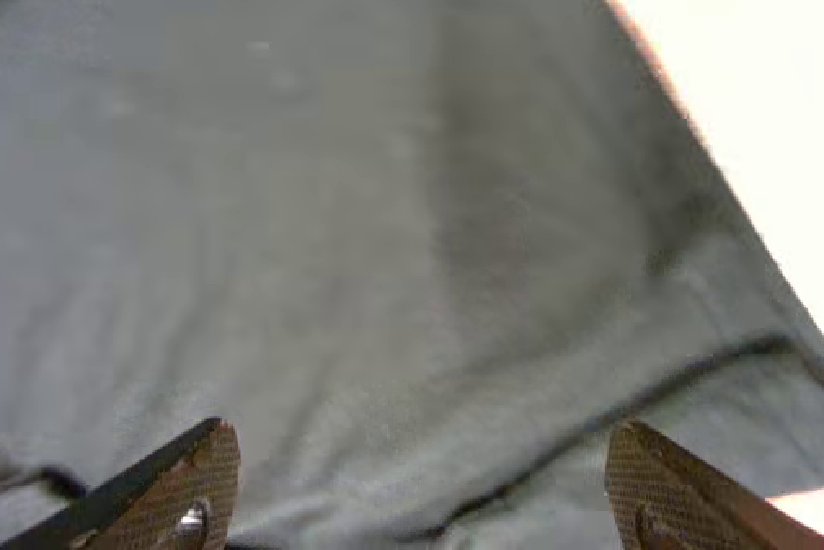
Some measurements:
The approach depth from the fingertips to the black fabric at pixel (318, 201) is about 0.107 meters.
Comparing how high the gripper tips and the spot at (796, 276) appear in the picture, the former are lower.
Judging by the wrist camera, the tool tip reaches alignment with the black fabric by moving up.
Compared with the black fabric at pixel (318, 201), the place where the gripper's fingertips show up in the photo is lower.
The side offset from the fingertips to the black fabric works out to 0.037 meters left.
